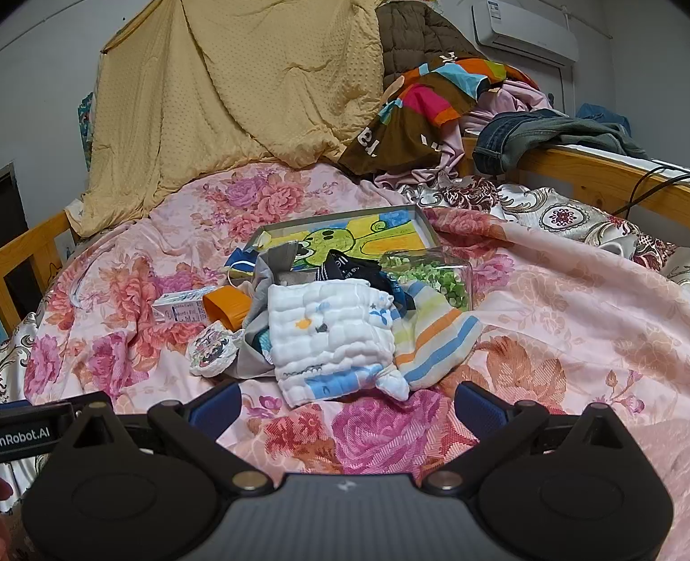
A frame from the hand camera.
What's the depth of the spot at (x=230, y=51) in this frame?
41.4 inches.
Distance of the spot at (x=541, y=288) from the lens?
14.6 inches.
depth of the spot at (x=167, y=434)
2.7 inches.
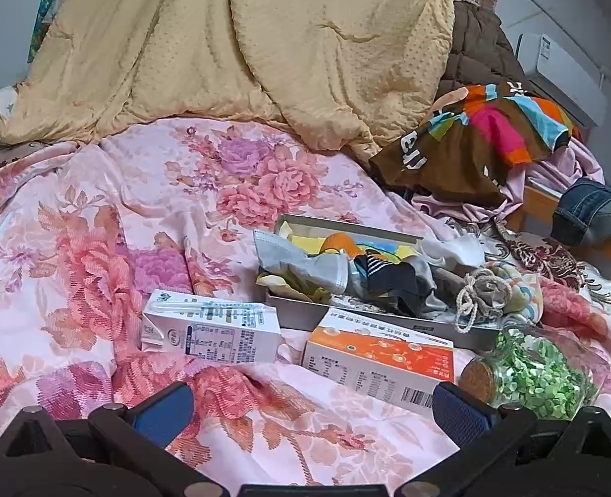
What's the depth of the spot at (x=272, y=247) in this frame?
15.5 inches.
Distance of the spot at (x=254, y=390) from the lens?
9.9 inches.
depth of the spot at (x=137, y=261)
15.6 inches.
